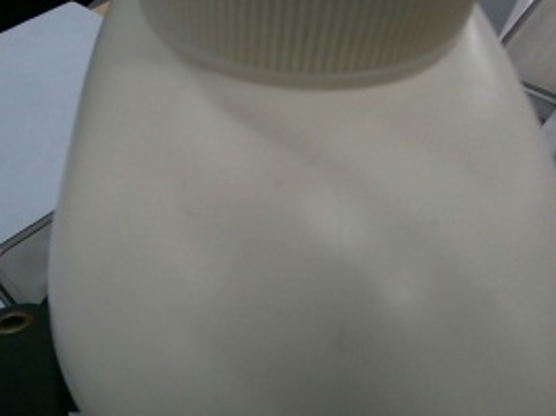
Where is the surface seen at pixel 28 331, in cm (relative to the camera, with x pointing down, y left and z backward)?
(2.1, 4.1, -7.1)

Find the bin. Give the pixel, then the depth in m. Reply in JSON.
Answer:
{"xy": [19, 263], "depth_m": 0.149}

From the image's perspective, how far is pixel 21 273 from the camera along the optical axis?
146mm

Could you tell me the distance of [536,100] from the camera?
141.4cm

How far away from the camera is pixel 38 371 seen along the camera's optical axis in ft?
0.207

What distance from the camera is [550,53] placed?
5.166 feet

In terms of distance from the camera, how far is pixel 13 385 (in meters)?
0.059

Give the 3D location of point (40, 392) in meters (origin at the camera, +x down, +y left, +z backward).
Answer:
(0.026, 0.033, -0.059)

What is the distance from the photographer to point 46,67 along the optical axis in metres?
0.335

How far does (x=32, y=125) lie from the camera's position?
295 millimetres

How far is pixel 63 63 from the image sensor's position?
0.341 metres
